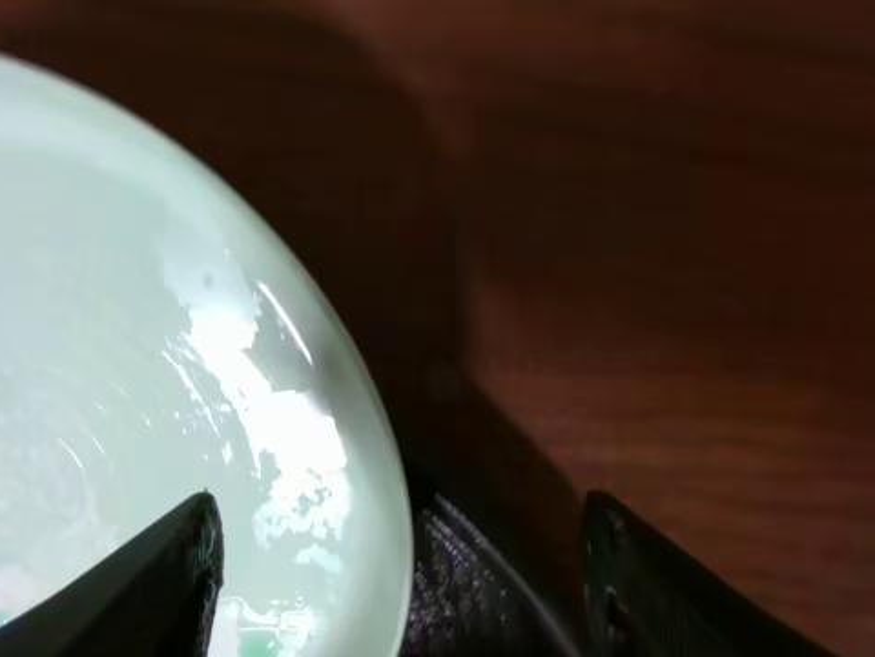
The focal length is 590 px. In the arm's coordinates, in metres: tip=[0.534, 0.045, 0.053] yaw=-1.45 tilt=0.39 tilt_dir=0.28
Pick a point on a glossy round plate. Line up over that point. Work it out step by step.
Glossy round plate: pixel (35, 329)
Going straight down, the gripper lands at: (406, 455)
Offset right in the picture: about -0.094 m
Offset up in the picture: about 0.032 m
Picture right, in the arm's axes = (cos(yaw), sin(yaw)) = (cos(-1.45), sin(-1.45)) = (0.121, -0.993)
Picture up, in the arm's axes = (-sin(yaw), cos(yaw)) = (0.993, 0.121)
Move = offset right * picture right + offset up * picture up = -0.094 * (0.121, -0.993) + 0.032 * (0.993, 0.121) = (0.020, 0.097) m
New position = tip + move = (0.534, 0.045) + (0.020, 0.097) = (0.554, 0.142) m
Distance to move = sqrt(0.020^2 + 0.097^2) = 0.099 m
Already lined up (within 0.02 m)? 0.099 >= 0.02, so no
